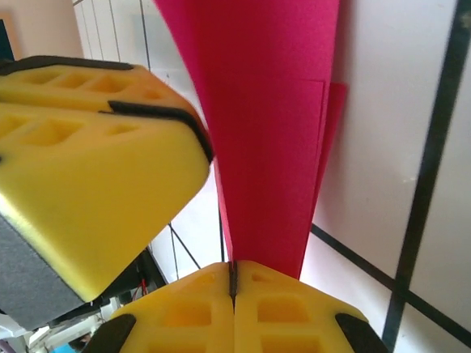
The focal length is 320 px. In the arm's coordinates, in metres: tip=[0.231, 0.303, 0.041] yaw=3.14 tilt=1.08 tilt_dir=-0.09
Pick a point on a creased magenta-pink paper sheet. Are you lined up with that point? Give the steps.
Creased magenta-pink paper sheet: at (252, 27)
Spot straight below the gripper: (283, 260)
Gap right in the image ≈ -0.006 m
Gap up in the image ≈ 0.068 m
Image right, in the arm's axes = (cos(yaw), sin(yaw)) = (cos(3.14), sin(3.14)) = (-1.000, 0.002)
Image up, in the arm's axes = (-sin(yaw), cos(yaw)) = (-0.002, -1.000)
Move = gap right · image right + gap up · image up = -0.006 · (-1.000, 0.002) + 0.068 · (-0.002, -1.000) = (0.006, -0.068) m
New position = tip + move = (0.231, 0.303) + (0.006, -0.068) = (0.237, 0.235) m
Length of the move = √(0.006² + (-0.068)²) = 0.068 m
Lined up (within 0.02 m)? 0.068 ≥ 0.02, so no
